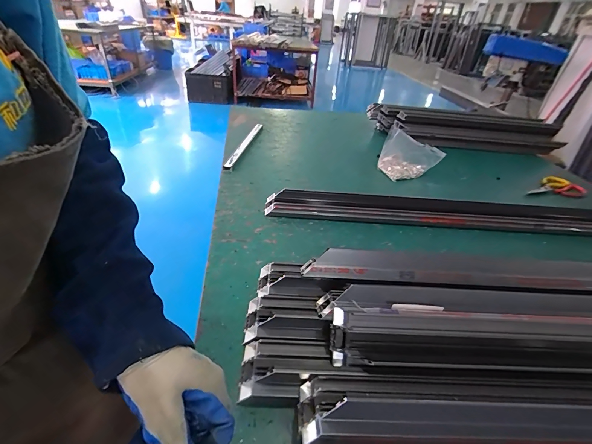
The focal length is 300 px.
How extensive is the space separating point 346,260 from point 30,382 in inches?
14.89

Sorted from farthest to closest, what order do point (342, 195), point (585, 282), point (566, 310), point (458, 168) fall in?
point (458, 168) > point (342, 195) > point (585, 282) > point (566, 310)

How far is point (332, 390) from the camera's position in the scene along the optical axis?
1.093 ft

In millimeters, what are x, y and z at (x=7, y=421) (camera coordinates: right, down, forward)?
(-237, 164, 243)

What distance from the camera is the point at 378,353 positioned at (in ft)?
1.21

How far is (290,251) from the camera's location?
59.0 cm

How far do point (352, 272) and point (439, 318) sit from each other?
131 millimetres

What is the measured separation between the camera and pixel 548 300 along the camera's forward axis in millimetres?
433

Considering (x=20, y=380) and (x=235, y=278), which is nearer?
(x=20, y=380)

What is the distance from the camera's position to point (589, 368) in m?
0.37

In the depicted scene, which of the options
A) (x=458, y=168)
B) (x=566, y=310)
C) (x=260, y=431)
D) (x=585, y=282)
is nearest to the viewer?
(x=260, y=431)

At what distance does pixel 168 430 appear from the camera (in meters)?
0.22

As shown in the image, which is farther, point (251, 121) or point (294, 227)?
point (251, 121)

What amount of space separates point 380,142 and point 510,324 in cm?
104.1

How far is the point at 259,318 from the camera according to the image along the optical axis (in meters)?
0.43

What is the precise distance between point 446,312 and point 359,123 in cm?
110.7

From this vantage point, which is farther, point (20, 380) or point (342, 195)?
point (342, 195)

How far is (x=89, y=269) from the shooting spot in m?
0.24

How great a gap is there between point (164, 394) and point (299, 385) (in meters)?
0.19

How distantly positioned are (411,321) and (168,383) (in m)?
0.29

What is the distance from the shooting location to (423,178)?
0.96 metres

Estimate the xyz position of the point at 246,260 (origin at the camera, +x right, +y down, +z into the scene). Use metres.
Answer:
(-0.094, 0.073, 0.561)

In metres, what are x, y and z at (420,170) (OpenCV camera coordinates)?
(0.397, -0.165, 0.942)
